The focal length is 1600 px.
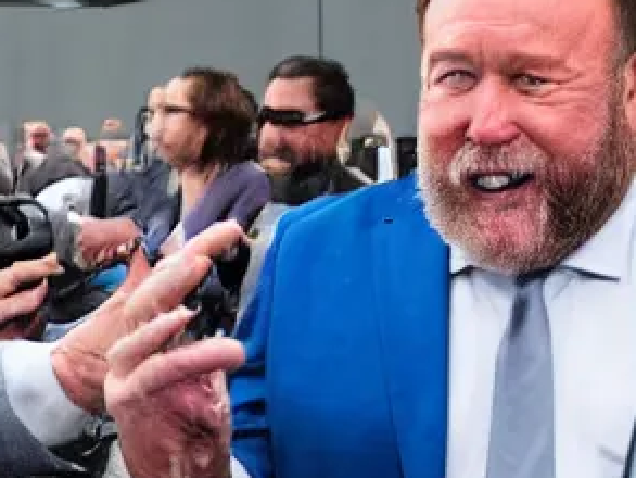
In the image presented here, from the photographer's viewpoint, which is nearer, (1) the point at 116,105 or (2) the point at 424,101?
(2) the point at 424,101

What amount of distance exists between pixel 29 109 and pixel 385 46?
12.6 feet

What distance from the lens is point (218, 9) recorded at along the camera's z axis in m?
16.8

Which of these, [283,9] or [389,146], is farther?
[283,9]

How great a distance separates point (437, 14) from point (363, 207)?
298 mm

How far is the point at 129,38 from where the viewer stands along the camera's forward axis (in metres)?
16.5

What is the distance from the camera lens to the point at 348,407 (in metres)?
2.06

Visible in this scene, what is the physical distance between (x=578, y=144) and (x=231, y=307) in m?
2.01

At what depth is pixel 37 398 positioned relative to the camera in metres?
1.94

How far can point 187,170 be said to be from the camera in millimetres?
5541

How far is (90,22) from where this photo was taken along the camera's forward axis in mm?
16279

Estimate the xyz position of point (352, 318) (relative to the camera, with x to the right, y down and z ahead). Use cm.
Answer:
(5, 11, 212)

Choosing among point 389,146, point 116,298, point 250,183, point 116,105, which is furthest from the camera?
point 116,105

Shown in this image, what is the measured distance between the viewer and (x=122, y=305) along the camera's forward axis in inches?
78.3

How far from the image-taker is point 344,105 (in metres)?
5.48

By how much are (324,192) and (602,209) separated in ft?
10.7

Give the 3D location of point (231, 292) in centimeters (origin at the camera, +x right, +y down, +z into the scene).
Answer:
(-22, 13, 401)

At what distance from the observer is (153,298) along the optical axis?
1807 mm

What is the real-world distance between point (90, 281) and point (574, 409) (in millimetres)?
1670

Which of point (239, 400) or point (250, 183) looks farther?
point (250, 183)

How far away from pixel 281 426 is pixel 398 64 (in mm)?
15372

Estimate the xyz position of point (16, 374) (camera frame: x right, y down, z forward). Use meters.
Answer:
(-0.37, 0.17, 1.96)

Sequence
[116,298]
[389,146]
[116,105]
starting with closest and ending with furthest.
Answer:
[116,298] < [389,146] < [116,105]
